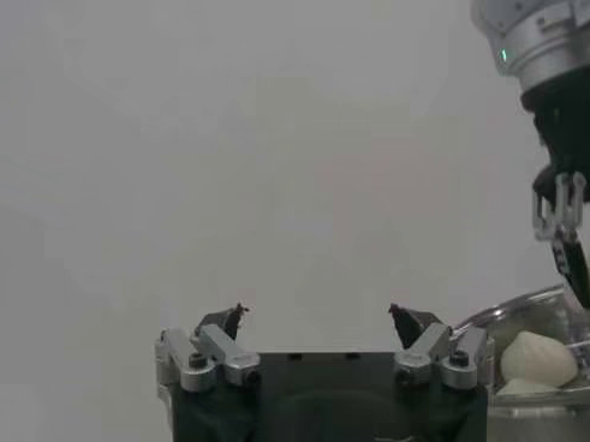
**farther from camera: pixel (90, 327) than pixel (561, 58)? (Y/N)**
Y

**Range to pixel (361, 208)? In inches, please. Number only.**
24.6

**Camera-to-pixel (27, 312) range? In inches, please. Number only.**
21.6

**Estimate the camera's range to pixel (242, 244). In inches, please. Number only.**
23.5

